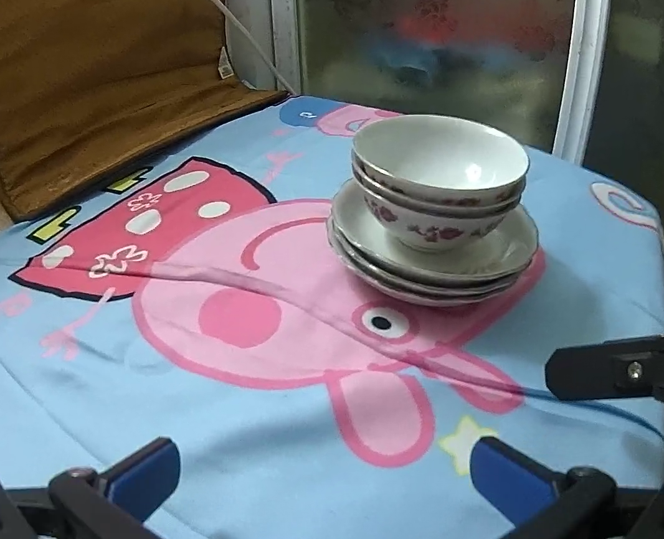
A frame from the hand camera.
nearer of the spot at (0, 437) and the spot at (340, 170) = spot at (0, 437)
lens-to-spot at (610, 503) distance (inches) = 3
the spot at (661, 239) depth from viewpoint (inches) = 14
